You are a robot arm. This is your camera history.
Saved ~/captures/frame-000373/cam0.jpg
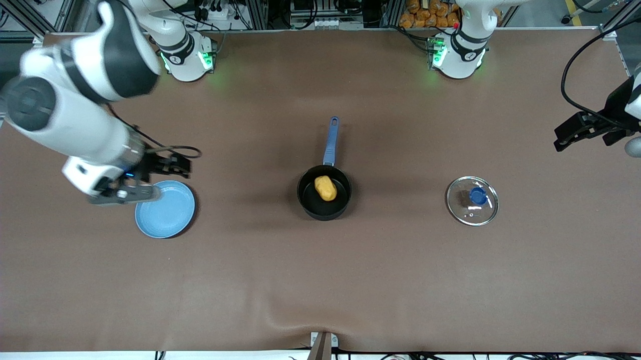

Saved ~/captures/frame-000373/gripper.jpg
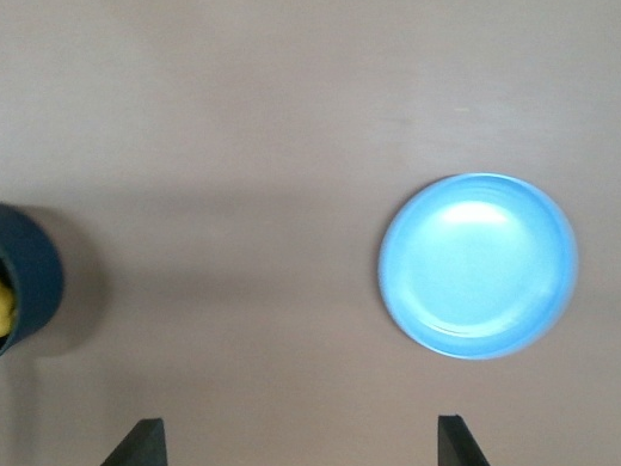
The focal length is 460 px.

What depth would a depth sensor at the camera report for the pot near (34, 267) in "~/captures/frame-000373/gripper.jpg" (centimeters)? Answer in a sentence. It's about 47.5 cm away.
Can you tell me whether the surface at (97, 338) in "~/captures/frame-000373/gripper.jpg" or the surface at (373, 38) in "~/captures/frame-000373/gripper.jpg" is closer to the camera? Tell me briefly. the surface at (373, 38) in "~/captures/frame-000373/gripper.jpg"
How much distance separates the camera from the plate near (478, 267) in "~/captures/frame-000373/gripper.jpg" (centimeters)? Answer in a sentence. I'd estimate 48.5 cm.
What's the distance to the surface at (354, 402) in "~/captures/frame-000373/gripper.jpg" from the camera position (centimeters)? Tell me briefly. Somewhere near 52.3 cm.
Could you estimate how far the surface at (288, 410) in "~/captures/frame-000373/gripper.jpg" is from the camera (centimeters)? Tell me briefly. Estimated at 53.0 cm.
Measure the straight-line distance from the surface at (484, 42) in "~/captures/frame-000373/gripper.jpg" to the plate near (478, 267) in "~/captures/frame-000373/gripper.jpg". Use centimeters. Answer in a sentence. It's about 22.7 cm.
